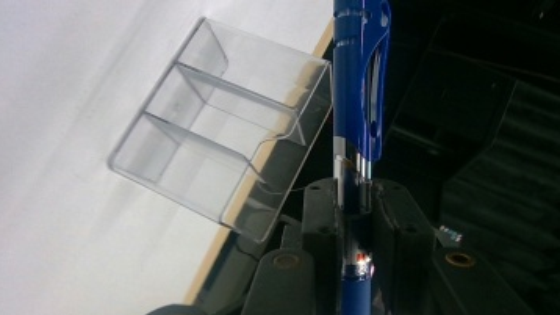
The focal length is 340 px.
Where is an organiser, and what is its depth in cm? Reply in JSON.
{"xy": [215, 144], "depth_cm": 21.3}
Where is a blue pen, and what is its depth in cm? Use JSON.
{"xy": [362, 16], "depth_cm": 8.3}
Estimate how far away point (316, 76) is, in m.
0.221
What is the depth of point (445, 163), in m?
1.658
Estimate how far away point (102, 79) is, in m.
0.189
